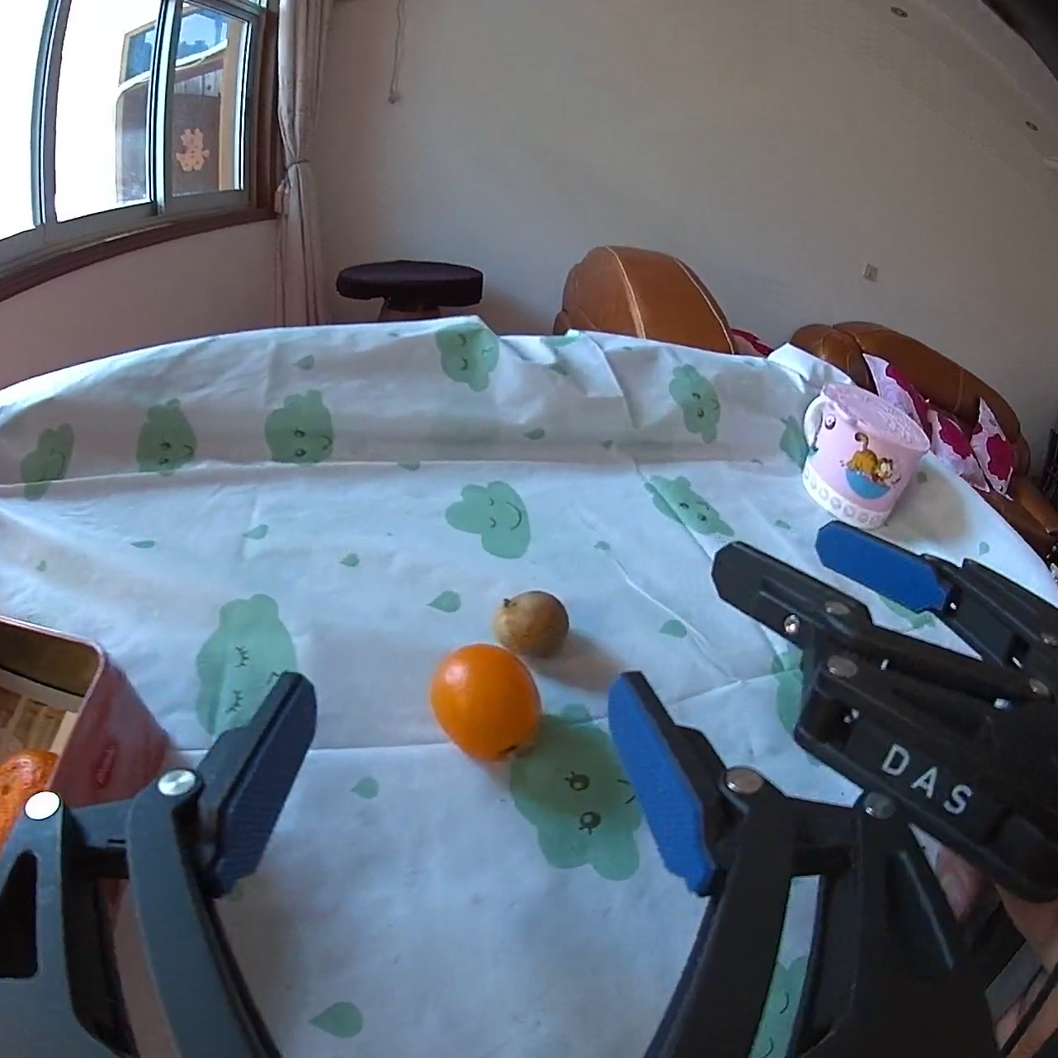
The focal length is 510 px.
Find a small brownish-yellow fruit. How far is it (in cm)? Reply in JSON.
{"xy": [532, 623], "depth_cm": 18.7}
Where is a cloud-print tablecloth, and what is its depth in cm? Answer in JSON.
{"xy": [394, 514], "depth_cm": 26.2}
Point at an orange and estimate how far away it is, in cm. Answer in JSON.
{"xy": [485, 700], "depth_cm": 15.0}
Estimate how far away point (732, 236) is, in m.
1.79
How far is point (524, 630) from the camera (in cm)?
18.7
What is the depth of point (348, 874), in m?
0.12
